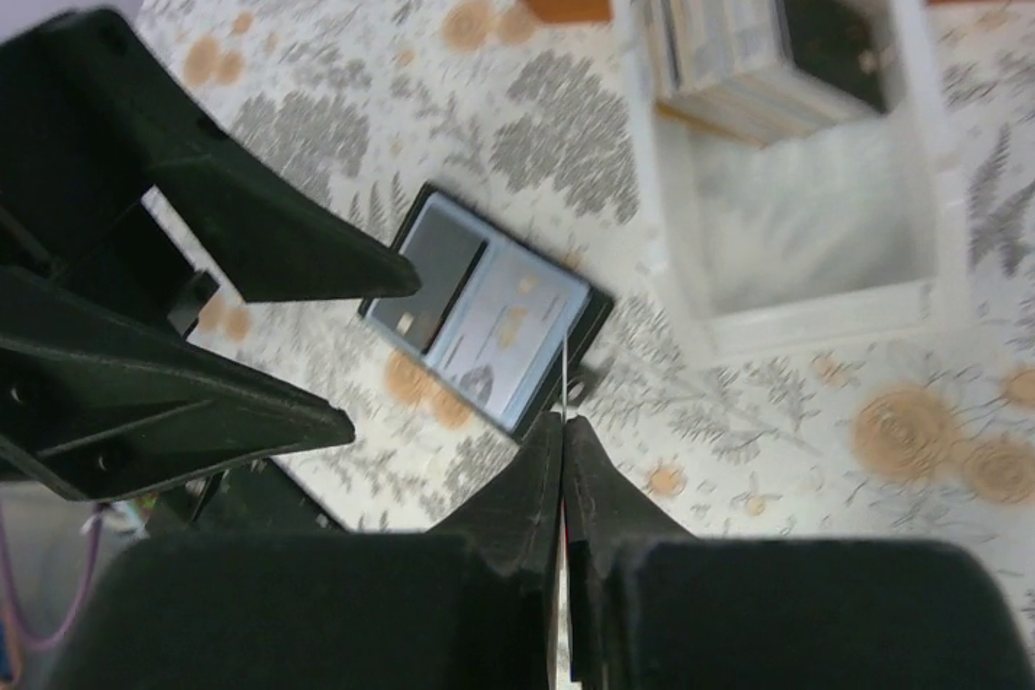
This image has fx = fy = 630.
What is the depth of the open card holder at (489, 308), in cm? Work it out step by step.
Actual size ≈ 10.1 cm
Opposite edges: (437, 377), (524, 240)
Apparent size = √((524 − 437)² + (377 − 240)²) = 162 px
Distance = focal length × actual size ÷ apparent size = 630 × 10.1 ÷ 162 = 39.3 cm
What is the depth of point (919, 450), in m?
0.288
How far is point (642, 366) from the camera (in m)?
0.348
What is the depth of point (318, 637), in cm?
3.0
